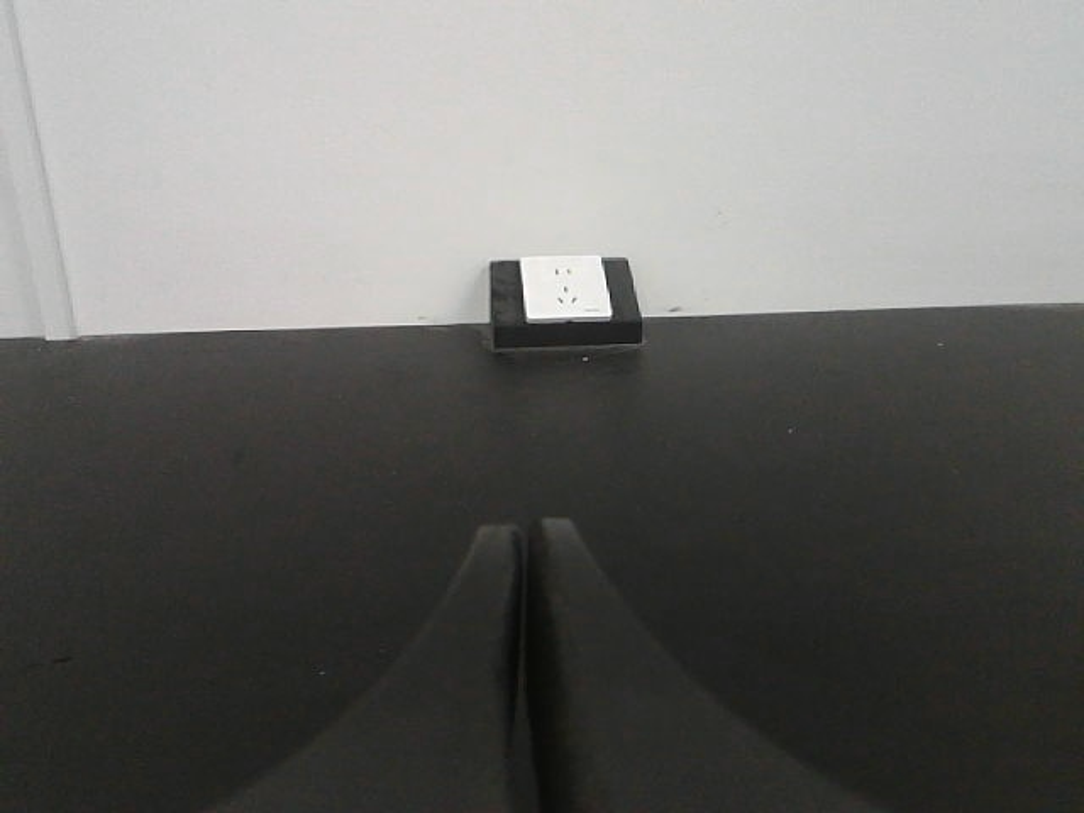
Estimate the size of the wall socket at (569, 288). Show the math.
Physical size ~ 8.3 cm
Opposite edges: (524, 290), (607, 287)
Size in the image = sqrt((607 - 524)**2 + (290 - 287)**2) = 83 px
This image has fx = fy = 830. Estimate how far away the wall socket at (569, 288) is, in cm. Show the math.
Depth = focal length * physical size / size in the image = 830 * 8.3 / 83 = 83.0 cm
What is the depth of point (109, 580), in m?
0.447
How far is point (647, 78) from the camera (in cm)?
82.2
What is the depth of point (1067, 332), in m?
0.844
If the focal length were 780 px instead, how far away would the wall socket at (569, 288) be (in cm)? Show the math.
Depth = focal length * physical size / size in the image = 780 * 8.3 / 83 = 78.0 cm
